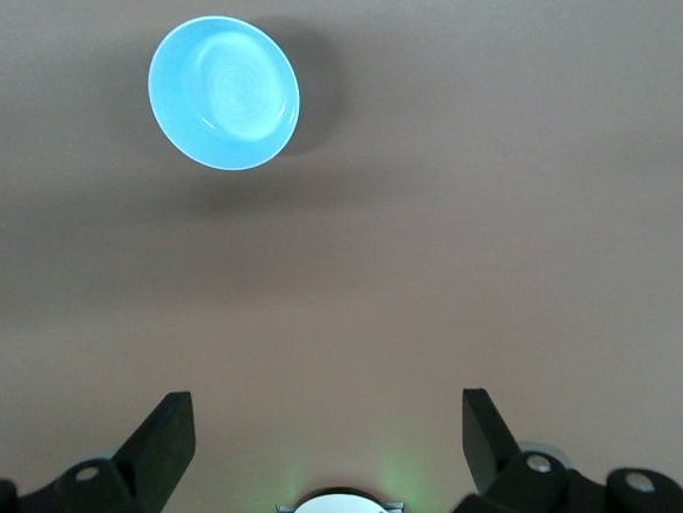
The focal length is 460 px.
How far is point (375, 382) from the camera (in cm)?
55.1
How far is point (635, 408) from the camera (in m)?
0.563
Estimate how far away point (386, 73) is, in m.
0.395
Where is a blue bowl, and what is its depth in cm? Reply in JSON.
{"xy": [223, 92], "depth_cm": 40.2}
